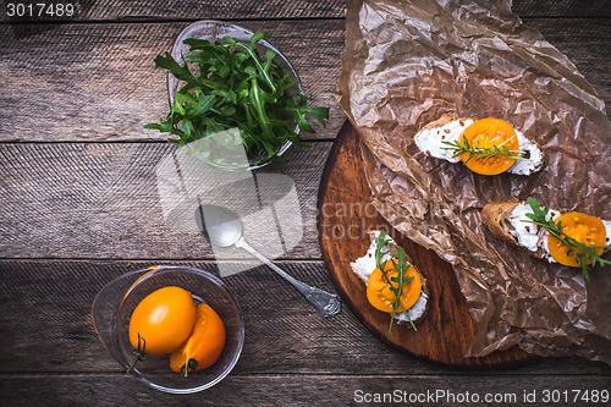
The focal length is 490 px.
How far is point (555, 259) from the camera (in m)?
0.374
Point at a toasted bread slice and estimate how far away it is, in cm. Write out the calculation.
Position in the image: (452, 135)
Edges: (417, 132), (544, 159)
Size in the image = sqrt((544 - 417)**2 + (159 - 132)**2) = 130 px
Real size ~ 10.0 cm
Distance = focal length * real size / size in the image = 490 * 10.0 / 130 = 37.7 cm
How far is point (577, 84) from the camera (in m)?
0.387
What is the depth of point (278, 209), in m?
0.411
